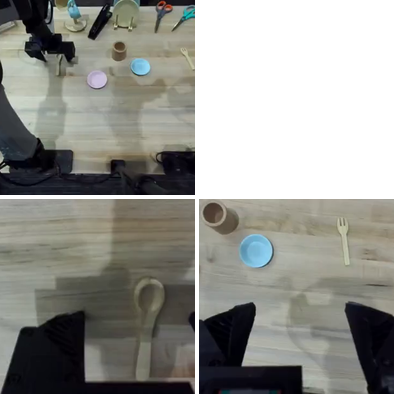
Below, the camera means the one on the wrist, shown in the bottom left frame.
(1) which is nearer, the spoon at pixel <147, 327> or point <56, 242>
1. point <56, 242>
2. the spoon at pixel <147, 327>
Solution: 1
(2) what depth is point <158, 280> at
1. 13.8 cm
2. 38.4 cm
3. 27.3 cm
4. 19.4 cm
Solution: 4
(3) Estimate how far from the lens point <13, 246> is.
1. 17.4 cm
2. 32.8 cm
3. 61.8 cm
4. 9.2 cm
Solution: 1
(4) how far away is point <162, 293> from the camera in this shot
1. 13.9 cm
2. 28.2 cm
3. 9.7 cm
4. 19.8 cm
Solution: 4
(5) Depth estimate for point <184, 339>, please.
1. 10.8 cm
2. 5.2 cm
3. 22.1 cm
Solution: 3
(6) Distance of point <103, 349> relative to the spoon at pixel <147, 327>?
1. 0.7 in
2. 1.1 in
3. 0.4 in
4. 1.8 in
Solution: 4
